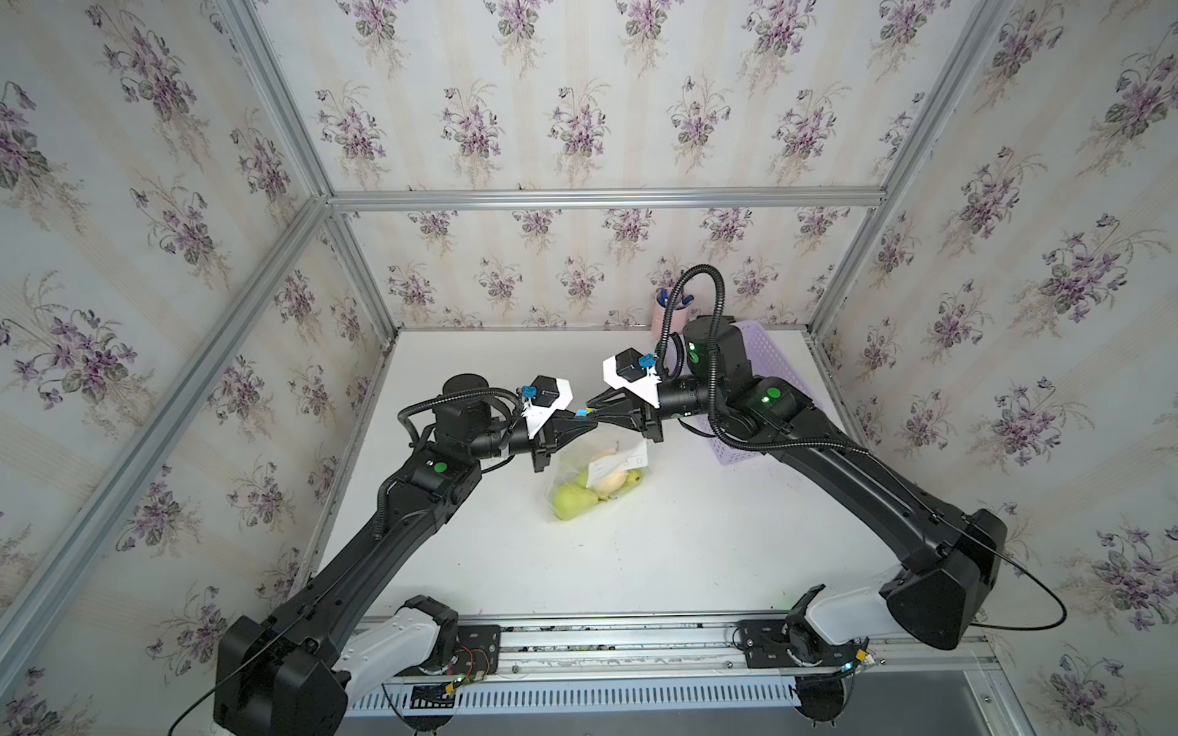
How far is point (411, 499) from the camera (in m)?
0.51
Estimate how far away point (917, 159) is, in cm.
89.0
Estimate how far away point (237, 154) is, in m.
0.74
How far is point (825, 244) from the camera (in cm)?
108.3
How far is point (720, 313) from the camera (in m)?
0.49
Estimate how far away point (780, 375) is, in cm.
108.5
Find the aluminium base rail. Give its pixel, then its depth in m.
(482, 652), 0.732 m
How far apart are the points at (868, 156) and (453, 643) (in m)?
1.19
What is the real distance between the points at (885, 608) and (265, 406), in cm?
98.2
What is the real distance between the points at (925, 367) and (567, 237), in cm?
80.6
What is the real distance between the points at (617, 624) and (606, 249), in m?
0.81
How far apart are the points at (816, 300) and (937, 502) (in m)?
0.88
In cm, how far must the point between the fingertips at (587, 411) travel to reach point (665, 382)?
12.8
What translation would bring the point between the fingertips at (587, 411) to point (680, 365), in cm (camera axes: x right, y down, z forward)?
12.5, -6.5, -4.2
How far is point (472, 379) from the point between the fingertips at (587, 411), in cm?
16.8
